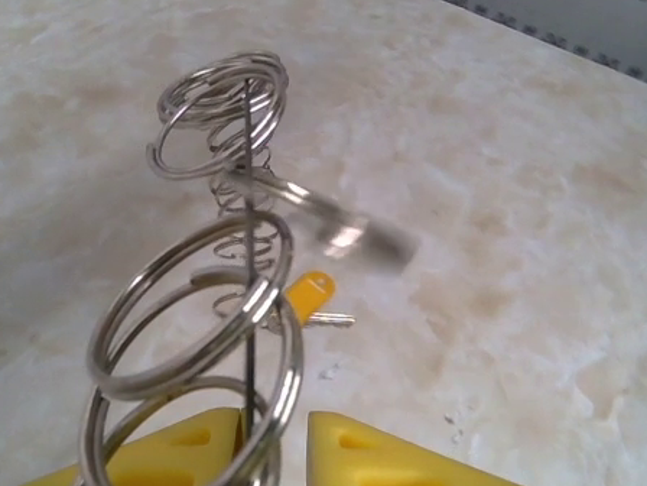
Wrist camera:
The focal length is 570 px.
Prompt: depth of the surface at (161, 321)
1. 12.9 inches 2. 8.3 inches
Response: 1

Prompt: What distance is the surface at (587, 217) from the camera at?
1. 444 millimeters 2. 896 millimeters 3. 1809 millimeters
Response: 1

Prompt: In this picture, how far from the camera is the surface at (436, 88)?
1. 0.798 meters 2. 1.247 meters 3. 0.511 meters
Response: 3

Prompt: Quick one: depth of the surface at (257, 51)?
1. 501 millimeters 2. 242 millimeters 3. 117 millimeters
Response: 1

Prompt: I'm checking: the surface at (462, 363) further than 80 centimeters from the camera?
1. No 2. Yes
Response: 1

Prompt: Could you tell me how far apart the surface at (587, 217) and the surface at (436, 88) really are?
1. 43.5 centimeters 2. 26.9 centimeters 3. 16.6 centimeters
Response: 3

